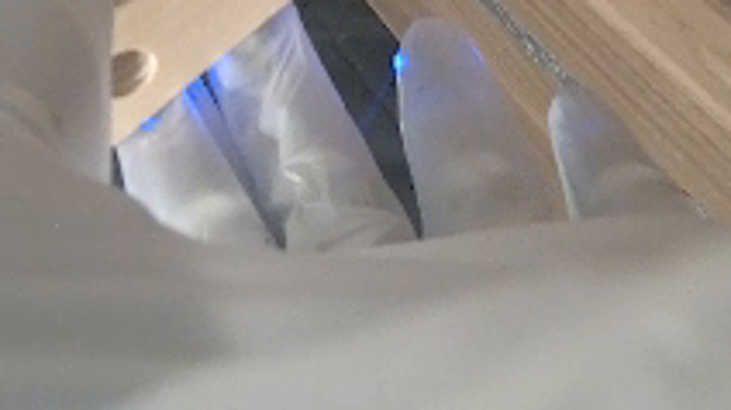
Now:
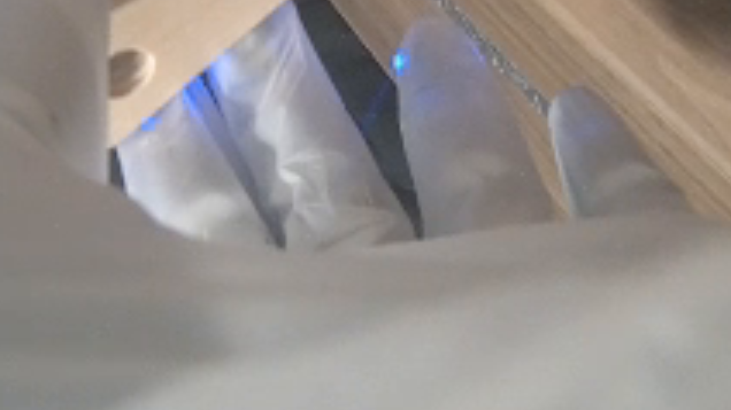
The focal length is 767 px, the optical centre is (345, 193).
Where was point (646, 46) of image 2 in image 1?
[688, 39]
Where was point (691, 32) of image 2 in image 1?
out of view
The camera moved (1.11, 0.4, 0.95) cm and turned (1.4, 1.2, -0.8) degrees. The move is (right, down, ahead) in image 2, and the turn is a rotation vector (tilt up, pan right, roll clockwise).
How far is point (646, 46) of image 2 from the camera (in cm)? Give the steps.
Match in image 1: (688, 39)
Lens distortion: small, but non-square pixels can throw off triangulation
Depth by eye ≈ 23.0 cm
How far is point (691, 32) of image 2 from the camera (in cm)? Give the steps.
Match in image 1: out of view, so can't triangulate
Depth by eye ≈ 20.4 cm
